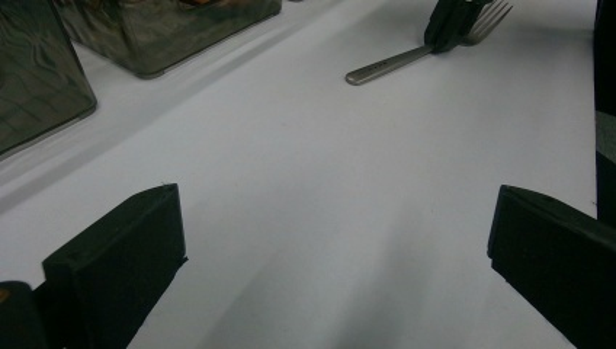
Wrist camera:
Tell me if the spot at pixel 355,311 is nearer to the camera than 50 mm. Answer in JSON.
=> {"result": false}
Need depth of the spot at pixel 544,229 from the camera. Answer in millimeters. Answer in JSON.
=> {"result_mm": 67}
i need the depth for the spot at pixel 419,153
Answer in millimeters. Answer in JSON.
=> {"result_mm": 184}
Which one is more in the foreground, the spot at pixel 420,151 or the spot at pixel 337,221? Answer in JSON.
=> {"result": "spot at pixel 337,221"}
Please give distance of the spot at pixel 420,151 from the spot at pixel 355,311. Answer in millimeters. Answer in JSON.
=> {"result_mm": 103}
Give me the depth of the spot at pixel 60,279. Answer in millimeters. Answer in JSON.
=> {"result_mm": 54}
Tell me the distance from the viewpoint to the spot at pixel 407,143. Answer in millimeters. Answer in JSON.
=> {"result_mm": 189}
